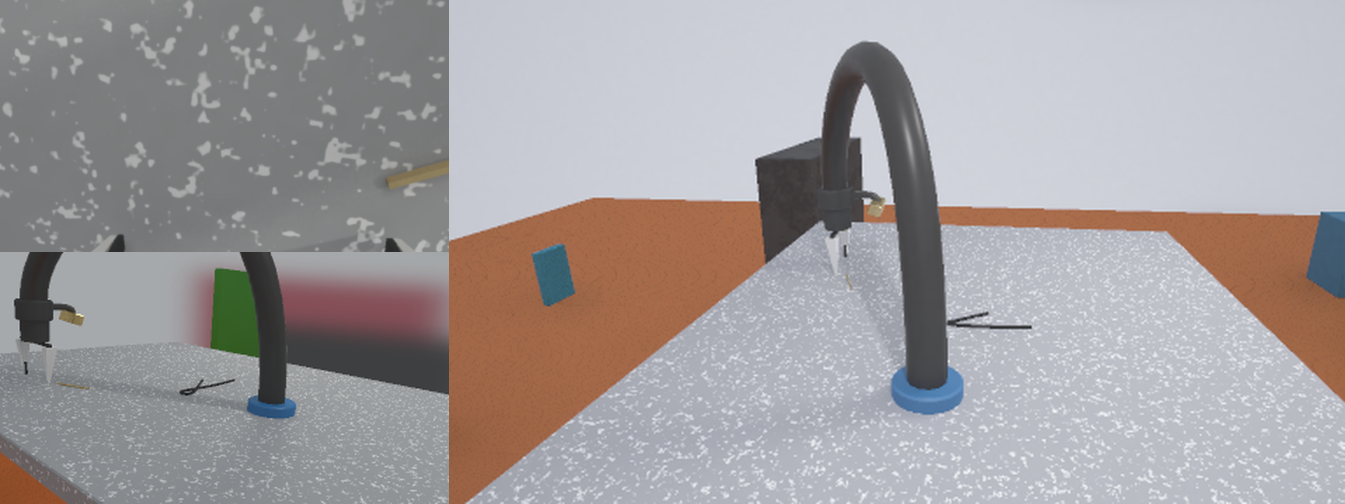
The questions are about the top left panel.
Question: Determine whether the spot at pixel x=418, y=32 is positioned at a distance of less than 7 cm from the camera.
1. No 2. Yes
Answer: 1.

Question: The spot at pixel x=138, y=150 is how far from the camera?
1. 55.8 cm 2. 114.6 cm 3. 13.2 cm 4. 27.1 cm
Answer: 3.

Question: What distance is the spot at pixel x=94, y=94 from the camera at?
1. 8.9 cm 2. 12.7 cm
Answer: 2.

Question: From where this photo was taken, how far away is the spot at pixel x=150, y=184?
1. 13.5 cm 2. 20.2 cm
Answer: 1.

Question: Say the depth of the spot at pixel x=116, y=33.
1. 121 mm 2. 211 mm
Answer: 1.

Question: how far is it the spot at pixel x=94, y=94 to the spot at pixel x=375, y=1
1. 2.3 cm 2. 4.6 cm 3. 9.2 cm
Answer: 3.

